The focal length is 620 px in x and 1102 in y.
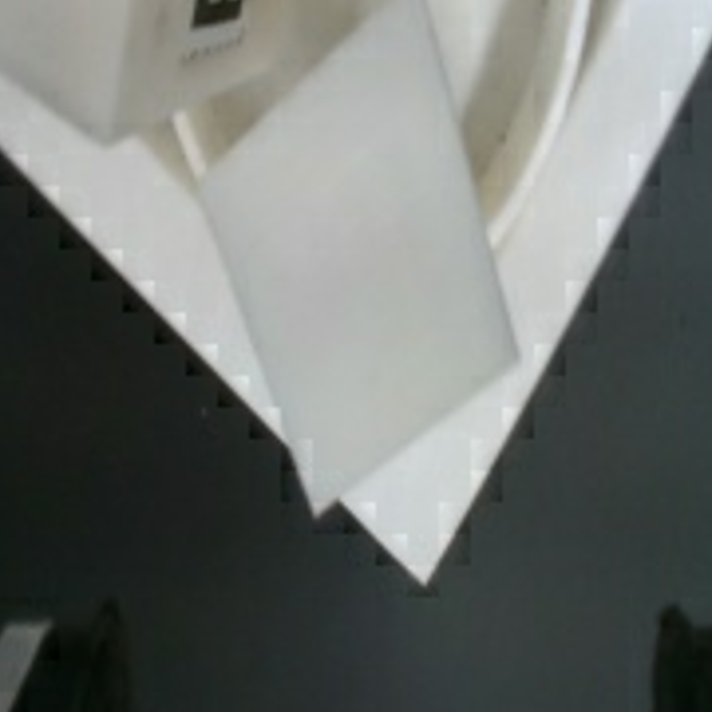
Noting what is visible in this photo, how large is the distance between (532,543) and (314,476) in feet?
0.435

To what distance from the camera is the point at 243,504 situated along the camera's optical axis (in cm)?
20.6

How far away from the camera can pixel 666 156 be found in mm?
178

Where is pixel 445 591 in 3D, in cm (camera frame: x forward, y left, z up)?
(21.4, -3.0, -4.5)

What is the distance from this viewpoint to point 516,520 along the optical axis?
0.207 meters

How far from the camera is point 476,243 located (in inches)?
3.40

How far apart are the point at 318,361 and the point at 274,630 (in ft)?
0.458

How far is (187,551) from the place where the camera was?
210mm

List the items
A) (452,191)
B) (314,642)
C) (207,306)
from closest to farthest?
(452,191) < (207,306) < (314,642)

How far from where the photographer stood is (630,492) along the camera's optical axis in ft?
0.670

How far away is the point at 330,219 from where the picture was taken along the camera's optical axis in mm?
86

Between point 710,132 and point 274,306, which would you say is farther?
point 710,132

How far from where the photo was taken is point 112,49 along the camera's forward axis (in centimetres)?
8.3

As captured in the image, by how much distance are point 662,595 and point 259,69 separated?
168 millimetres

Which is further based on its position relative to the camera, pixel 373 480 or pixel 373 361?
pixel 373 480

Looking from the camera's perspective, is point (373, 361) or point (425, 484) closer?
point (373, 361)

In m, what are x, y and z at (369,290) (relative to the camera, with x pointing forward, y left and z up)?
(0.088, -0.002, 0.005)

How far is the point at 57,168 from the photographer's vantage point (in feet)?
0.488

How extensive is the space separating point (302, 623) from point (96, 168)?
11.2 centimetres

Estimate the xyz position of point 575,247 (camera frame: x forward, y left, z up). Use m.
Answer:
(0.152, -0.053, 0.015)

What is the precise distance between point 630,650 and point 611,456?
0.046 meters

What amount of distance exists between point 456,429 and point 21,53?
114 mm

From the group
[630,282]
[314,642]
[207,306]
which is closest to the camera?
[207,306]
